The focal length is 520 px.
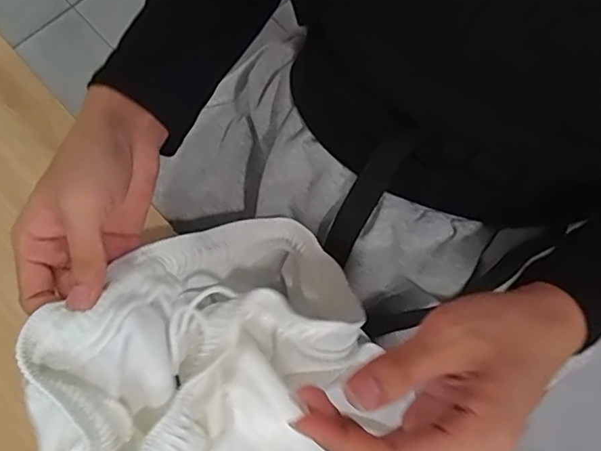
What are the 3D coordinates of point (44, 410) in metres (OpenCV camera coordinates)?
(-0.176, 0.126, 0.324)

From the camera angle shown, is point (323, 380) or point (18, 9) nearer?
point (323, 380)

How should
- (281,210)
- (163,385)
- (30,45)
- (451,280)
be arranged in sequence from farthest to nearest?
(30,45)
(281,210)
(451,280)
(163,385)

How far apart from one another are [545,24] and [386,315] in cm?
25.2

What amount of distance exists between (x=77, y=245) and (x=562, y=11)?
340mm

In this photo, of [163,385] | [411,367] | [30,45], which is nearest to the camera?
[411,367]

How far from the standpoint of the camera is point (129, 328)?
309 millimetres

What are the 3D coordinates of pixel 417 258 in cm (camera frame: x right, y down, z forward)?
(9.0, 2.9, 43.6)

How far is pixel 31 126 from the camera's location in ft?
1.684

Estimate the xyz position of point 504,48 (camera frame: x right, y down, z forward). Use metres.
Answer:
(0.132, -0.115, 0.395)

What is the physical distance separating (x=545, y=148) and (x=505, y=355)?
173 mm

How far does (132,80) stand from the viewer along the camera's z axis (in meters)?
0.381

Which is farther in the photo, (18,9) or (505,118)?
(18,9)

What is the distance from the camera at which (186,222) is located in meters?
0.535

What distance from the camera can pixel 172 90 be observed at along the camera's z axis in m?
0.403

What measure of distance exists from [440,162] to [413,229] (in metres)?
0.051

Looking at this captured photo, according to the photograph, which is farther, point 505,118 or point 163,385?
point 505,118

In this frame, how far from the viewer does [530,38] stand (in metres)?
0.390

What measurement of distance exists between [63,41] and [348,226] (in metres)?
1.399

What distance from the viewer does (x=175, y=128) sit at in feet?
1.356

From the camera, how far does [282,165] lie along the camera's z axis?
45.8cm

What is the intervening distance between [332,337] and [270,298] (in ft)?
0.201

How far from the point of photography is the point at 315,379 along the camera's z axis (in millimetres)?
444
